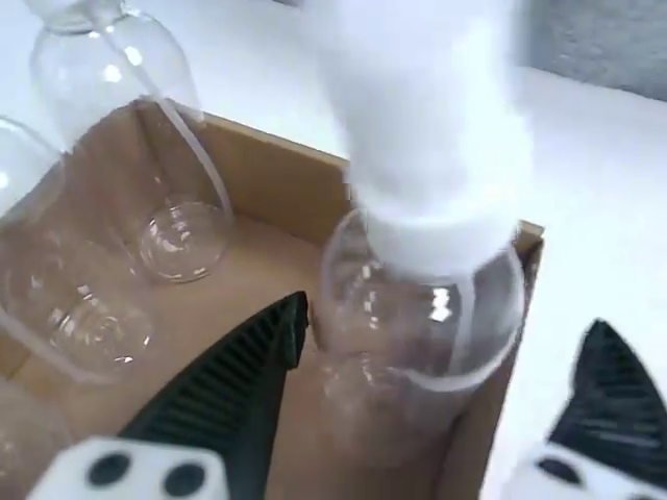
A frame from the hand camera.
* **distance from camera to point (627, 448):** 7.3 cm
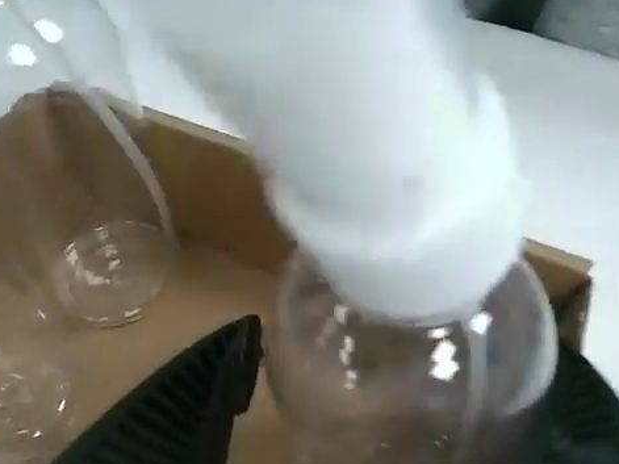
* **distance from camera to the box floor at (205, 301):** 18.8 cm
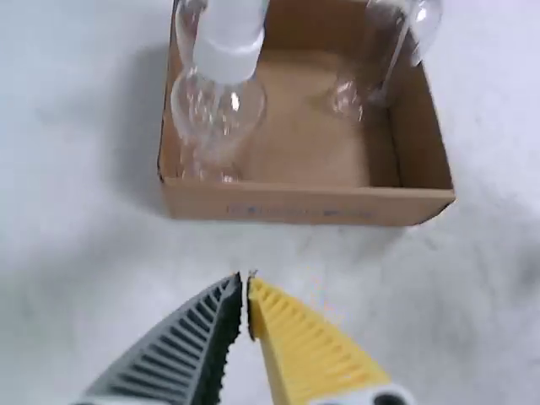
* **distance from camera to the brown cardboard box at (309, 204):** 20.6 cm
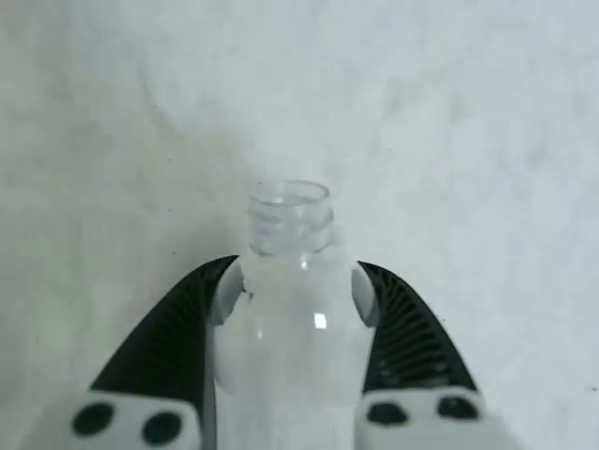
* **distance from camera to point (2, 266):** 14.4 cm
